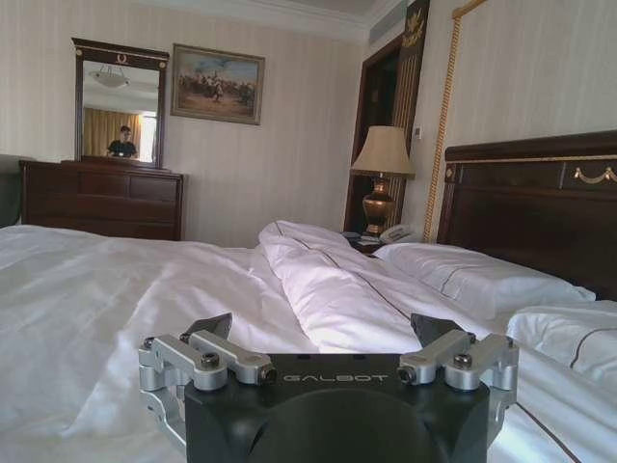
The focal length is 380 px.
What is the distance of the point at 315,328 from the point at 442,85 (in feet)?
6.736

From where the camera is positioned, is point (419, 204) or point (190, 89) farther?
point (190, 89)

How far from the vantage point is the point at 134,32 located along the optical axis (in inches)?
125.06

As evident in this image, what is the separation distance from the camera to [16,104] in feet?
10.090

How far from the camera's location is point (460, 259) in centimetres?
153.1

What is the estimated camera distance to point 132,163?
10.840 feet

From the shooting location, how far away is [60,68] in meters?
3.099

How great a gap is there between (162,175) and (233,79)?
113.4 centimetres

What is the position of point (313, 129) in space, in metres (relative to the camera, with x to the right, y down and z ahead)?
(0.091, -1.010, 3.645)

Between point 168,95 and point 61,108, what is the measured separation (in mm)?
878

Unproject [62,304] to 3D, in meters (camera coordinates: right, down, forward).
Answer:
(-0.527, 0.152, 0.815)

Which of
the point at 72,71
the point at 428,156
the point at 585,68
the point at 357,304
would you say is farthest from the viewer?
the point at 72,71

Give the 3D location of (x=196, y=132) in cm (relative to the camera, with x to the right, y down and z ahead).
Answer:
(-98.1, -92.4, 341.9)

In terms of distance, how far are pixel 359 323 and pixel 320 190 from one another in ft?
10.407

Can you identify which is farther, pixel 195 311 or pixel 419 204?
pixel 419 204

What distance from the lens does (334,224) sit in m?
3.837

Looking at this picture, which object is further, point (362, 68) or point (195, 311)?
point (362, 68)

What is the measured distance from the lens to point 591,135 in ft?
4.166

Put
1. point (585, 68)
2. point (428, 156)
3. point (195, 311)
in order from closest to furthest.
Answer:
point (195, 311), point (585, 68), point (428, 156)

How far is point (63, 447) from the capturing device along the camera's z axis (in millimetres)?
436

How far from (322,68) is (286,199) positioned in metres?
1.287

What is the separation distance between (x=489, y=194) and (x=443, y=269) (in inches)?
22.31

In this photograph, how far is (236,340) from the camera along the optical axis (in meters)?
0.746
